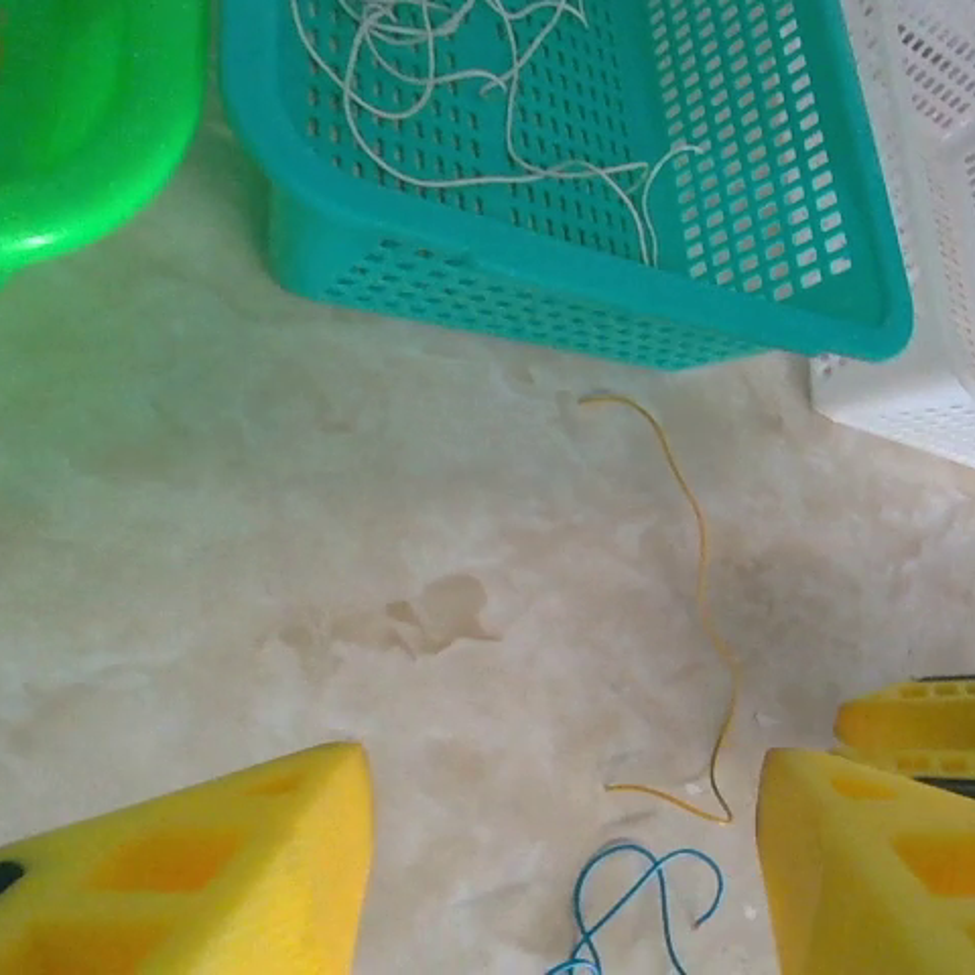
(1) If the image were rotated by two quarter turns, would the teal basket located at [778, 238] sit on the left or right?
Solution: left
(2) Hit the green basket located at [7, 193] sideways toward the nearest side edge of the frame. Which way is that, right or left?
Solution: left
